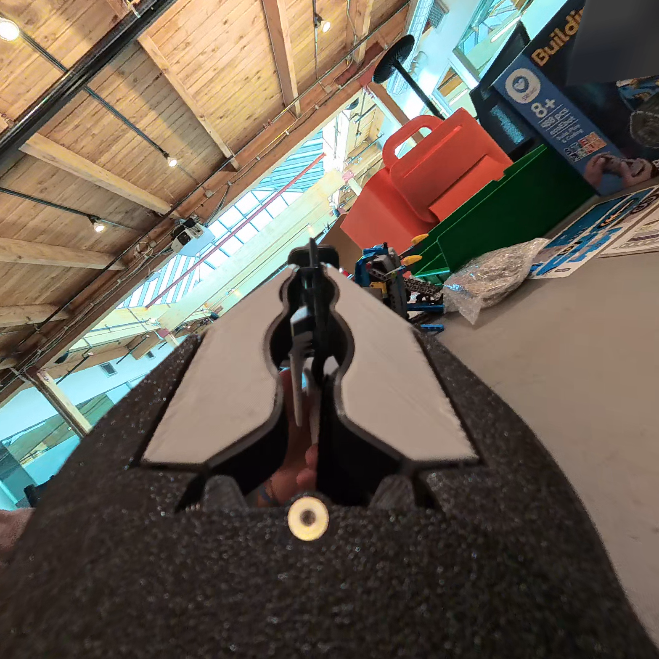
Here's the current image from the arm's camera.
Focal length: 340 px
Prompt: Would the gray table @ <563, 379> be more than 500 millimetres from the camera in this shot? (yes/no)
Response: No

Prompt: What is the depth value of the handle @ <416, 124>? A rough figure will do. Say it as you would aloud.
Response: Seven hundred forty-one millimetres

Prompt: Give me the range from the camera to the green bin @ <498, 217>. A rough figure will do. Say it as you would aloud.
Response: Five hundred fifteen millimetres

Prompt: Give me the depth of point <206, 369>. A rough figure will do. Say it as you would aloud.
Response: Eighty-three millimetres

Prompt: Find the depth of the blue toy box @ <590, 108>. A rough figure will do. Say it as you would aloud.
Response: Four hundred four millimetres

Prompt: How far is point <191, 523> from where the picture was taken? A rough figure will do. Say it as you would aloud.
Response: Fifty-two millimetres

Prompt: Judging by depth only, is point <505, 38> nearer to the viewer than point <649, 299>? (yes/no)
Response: No

